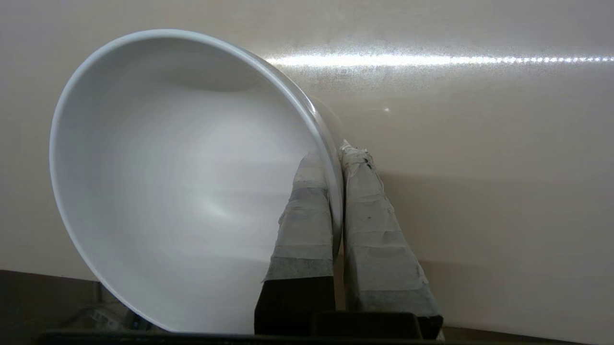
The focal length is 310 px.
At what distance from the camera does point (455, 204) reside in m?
0.185

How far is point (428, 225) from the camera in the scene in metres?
0.189

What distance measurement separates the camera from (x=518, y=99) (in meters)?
0.168

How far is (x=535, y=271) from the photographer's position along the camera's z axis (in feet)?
0.593
